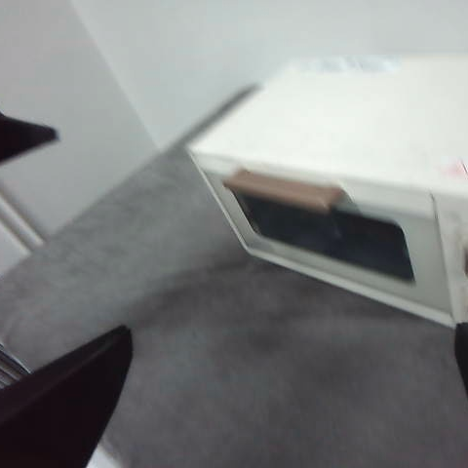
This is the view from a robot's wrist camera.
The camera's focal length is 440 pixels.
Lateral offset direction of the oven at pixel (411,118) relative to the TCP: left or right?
For the oven at pixel (411,118), it's right.
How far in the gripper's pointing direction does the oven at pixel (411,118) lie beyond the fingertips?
29.4cm forward.
